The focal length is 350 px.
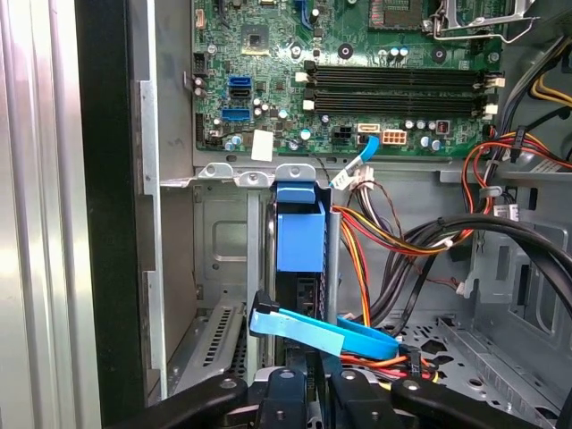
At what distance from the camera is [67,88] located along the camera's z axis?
0.306 meters

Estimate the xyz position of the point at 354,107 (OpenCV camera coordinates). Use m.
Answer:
(0.056, -0.091, 0.289)

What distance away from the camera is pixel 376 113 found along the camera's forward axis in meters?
0.290

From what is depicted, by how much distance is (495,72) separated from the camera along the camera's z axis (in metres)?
0.283

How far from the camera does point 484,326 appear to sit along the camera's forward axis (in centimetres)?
30.5

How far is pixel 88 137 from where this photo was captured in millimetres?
136

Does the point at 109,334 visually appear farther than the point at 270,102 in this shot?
No

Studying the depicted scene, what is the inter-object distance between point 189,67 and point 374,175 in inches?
7.06

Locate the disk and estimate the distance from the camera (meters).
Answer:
(300, 234), 0.161 meters

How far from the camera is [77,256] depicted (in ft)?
1.072

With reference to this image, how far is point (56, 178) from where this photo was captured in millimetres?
315

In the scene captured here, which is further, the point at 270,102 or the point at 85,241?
the point at 85,241

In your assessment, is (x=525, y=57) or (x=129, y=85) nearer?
(x=129, y=85)

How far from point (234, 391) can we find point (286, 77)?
251 millimetres

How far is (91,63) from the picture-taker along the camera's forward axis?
0.132 metres

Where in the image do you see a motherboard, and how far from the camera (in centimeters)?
(357, 72), 28.6 centimeters

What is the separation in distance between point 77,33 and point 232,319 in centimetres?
22.3

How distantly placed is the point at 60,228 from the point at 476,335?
1.269 feet

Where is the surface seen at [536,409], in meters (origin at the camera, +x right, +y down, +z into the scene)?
(0.150, 0.114, 0.209)
